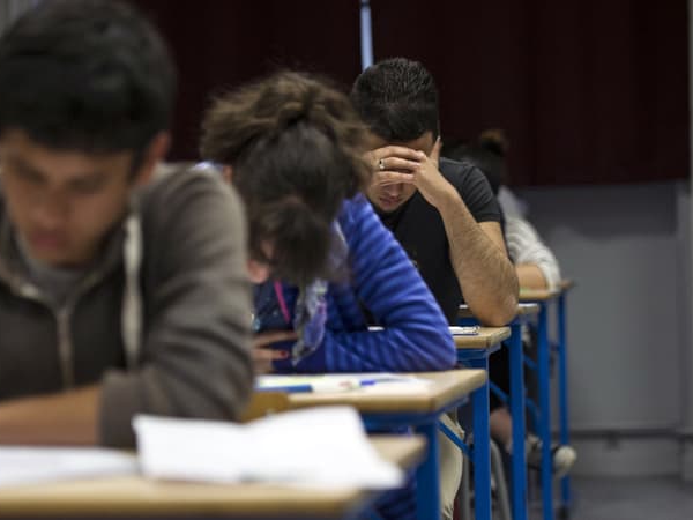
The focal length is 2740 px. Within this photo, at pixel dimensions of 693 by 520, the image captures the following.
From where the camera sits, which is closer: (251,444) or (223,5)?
(251,444)

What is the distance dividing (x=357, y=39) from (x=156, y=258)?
8641 millimetres

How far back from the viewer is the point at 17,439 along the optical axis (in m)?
2.86

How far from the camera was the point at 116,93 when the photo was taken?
2827 mm

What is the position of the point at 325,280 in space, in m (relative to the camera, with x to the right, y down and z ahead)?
(-0.03, 0.03, 4.48)

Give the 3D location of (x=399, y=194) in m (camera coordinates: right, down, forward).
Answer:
(0.13, -0.17, 6.98)

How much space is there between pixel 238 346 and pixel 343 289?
1778 mm

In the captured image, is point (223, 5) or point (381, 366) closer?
point (381, 366)

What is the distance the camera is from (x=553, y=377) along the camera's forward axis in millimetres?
12106

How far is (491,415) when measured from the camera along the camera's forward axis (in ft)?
30.5

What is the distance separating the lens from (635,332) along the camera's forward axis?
475 inches

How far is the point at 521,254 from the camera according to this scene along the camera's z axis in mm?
10253

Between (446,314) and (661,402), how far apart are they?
5249mm

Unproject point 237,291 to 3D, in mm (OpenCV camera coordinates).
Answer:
(-121, 35, 3046)

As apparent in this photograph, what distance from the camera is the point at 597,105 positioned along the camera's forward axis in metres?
11.4

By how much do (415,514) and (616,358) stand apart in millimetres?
7667

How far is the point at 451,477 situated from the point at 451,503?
115 millimetres

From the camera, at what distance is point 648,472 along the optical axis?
12.1 meters

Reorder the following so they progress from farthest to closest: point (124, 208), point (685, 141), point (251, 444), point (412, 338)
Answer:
point (685, 141)
point (412, 338)
point (124, 208)
point (251, 444)

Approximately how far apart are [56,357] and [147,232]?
0.60 feet

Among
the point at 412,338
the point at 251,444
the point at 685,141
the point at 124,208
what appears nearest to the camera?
the point at 251,444

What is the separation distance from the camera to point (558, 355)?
1125 centimetres
